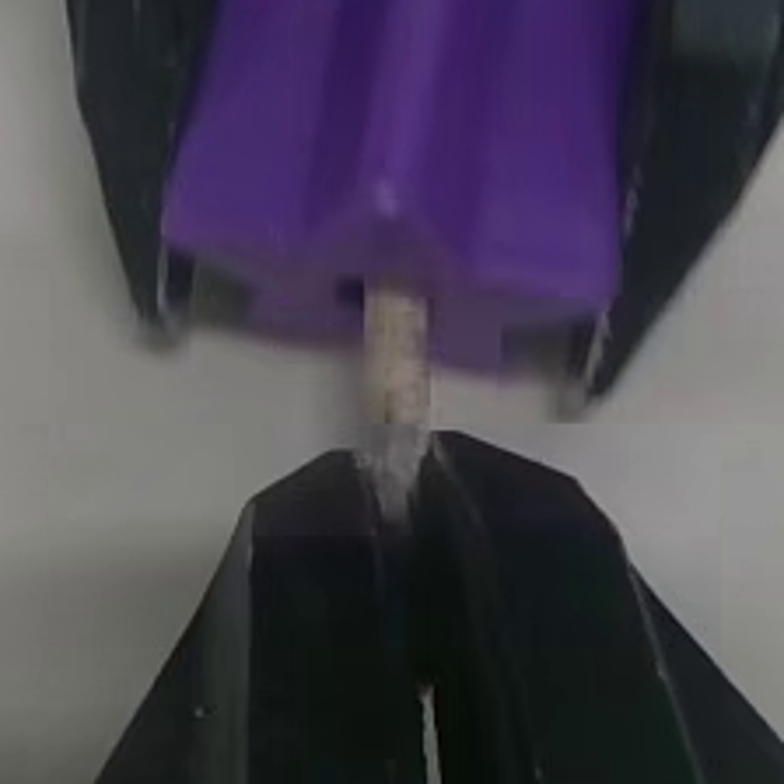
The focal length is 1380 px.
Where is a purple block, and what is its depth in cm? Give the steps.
Pixel: (407, 103)
Edge pixels: (208, 60), (615, 132)
Size in pixels = √((615 - 208)² + (132 - 60)²) = 413 px
Real size ≈ 3.0 cm
Distance = focal length · real size / size in pixels = 1380 · 3.0 / 413 = 10.0 cm
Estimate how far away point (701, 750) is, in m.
0.065
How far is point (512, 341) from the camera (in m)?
0.112
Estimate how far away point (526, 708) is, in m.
0.064
